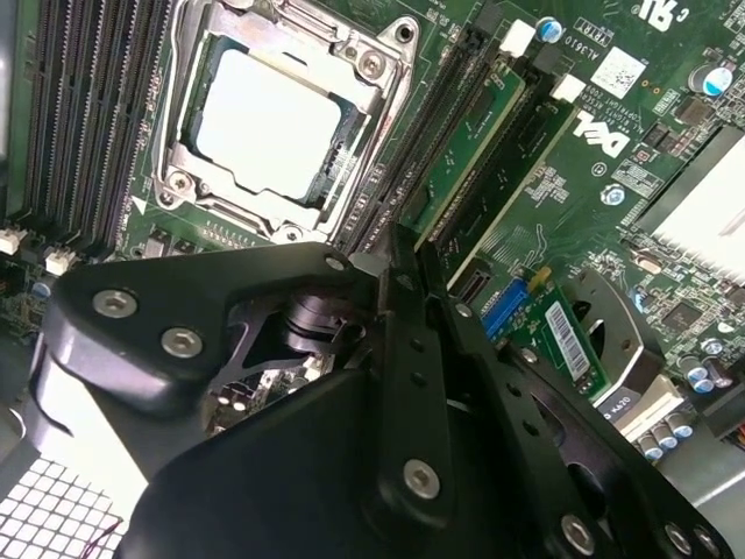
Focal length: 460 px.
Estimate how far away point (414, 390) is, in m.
0.08
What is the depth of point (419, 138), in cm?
16.1
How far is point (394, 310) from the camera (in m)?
0.11
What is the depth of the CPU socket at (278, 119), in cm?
15.9
